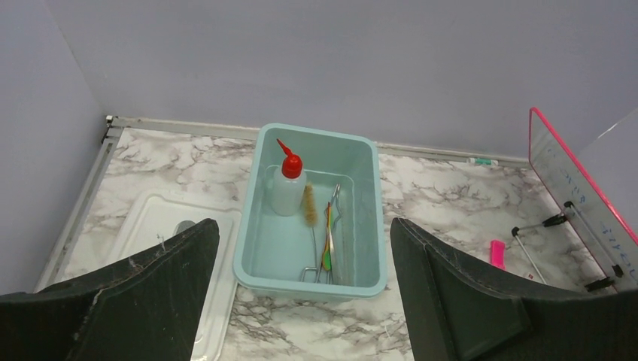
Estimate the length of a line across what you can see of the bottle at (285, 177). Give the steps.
Physical size ≈ 5.5 cm
Edge pixels: (274, 176), (305, 180)
Size in the image = √((305 − 274)² + (180 − 176)²) = 31 px
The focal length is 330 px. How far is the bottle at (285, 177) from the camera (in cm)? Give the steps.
Distance from the camera = focal length × physical size ÷ size in the image = 330 × 5.5 ÷ 31 = 58.5 cm
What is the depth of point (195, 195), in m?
0.620
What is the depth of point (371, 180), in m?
0.561
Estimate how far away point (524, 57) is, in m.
0.621
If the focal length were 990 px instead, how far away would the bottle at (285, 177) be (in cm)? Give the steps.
Distance from the camera = focal length × physical size ÷ size in the image = 990 × 5.5 ÷ 31 = 175.6 cm
